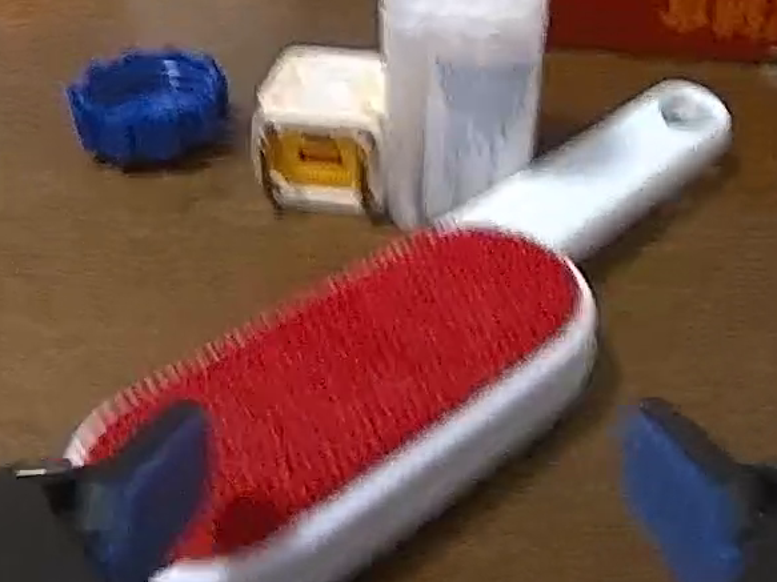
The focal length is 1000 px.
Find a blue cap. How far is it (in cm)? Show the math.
Location: (147, 107)
Edges: (72, 118), (230, 100)
Apparent size = √((230 - 72)² + (118 - 100)²) = 159 px
Physical size ≈ 5.2 cm
Distance from the camera = focal length · physical size / apparent size = 1000 · 5.2 / 159 = 32.7 cm
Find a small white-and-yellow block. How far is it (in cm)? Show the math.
Location: (313, 132)
Edges: (252, 128), (381, 132)
Apparent size = √((381 - 252)² + (132 - 128)²) = 129 px
Physical size ≈ 3.9 cm
Distance from the camera = focal length · physical size / apparent size = 1000 · 3.9 / 129 = 30.2 cm
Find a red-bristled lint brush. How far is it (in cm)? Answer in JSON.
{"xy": [345, 405], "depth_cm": 19.7}
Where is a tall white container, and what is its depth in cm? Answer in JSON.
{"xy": [464, 52], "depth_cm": 25.2}
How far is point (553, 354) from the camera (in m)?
0.212
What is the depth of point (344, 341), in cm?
21.2
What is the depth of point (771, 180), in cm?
32.1
